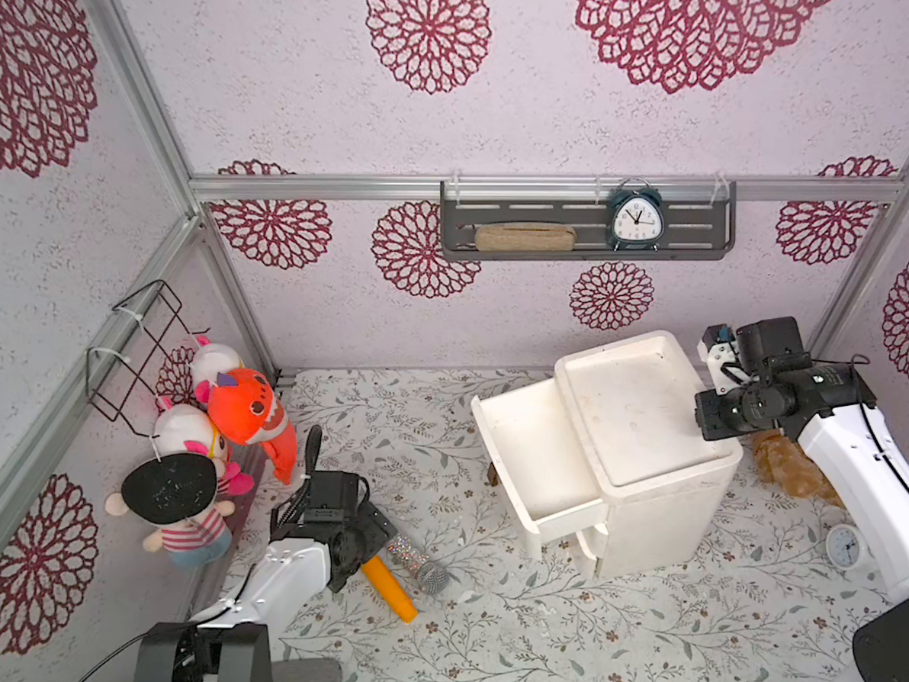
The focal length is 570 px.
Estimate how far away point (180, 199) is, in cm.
93.3
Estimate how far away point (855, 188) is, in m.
0.952
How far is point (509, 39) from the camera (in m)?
0.796
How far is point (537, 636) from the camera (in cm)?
87.7
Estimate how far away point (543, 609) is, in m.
0.903
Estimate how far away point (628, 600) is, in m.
0.914
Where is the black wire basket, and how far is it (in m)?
(126, 380), 0.773 m
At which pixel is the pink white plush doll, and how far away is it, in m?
(189, 429), 0.874 m
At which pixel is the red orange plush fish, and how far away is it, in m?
(245, 409), 0.911 m
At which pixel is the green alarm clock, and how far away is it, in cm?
(637, 217), 91.5 cm
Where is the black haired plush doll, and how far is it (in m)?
(175, 491), 0.777 m
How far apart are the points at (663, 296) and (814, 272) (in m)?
0.289
